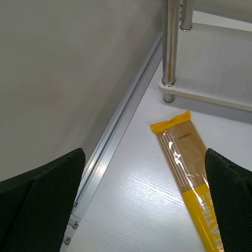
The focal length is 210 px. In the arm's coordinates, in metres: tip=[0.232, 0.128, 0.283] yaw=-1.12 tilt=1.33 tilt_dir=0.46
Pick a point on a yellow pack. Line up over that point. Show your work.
Yellow pack: pixel (186, 158)
Spot straight below the gripper: (156, 198)
Gap right in the image ≈ 0.059 m
Gap up in the image ≈ 0.071 m
Image right, in the arm's axes = (cos(yaw), sin(yaw)) = (cos(-1.12), sin(-1.12)) = (0.436, -0.900)
Image up, in the arm's axes = (-sin(yaw), cos(yaw)) = (0.900, 0.436)
Move = gap right * image right + gap up * image up = 0.059 * (0.436, -0.900) + 0.071 * (0.900, 0.436) = (0.090, -0.022) m
Goal = tip + move = (0.232, 0.128) + (0.090, -0.022) = (0.322, 0.106) m
Length of the move = sqrt(0.090^2 + (-0.022)^2) = 0.093 m
Lined up before moving (within 0.02 m)? 0.093 >= 0.02, so no
